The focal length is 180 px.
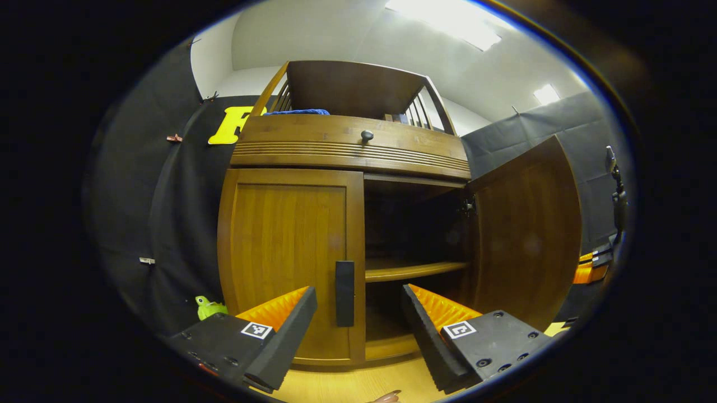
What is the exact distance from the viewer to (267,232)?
0.926 feet

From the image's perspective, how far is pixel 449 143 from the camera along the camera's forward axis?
0.416 m

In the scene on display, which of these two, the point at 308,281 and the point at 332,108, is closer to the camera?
the point at 308,281

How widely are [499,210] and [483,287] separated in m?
0.213

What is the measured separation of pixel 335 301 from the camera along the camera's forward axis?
0.258m

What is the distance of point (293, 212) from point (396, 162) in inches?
9.35

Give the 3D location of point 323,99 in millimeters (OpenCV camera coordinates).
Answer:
(-159, -553, 702)

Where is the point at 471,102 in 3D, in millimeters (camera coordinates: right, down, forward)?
(1730, -1748, 1889)

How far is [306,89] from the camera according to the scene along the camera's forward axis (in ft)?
2.043

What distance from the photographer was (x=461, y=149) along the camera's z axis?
42.0 centimetres

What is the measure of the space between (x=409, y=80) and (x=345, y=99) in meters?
0.309

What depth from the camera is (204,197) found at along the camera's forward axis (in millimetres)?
609

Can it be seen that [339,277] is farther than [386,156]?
No

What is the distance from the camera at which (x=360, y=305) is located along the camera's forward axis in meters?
0.279

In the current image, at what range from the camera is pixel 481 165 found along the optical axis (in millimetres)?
1124

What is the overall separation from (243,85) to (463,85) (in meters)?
2.604

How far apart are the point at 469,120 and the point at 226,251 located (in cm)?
284.2

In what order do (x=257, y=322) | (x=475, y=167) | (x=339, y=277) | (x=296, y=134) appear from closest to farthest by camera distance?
(x=257, y=322)
(x=339, y=277)
(x=296, y=134)
(x=475, y=167)

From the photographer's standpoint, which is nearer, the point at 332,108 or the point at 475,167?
the point at 332,108

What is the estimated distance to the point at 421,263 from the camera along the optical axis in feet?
1.406

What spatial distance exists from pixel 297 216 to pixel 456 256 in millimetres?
423

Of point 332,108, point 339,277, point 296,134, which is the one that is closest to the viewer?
point 339,277

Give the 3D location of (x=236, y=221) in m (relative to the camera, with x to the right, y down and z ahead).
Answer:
(-0.220, 0.037, 0.271)
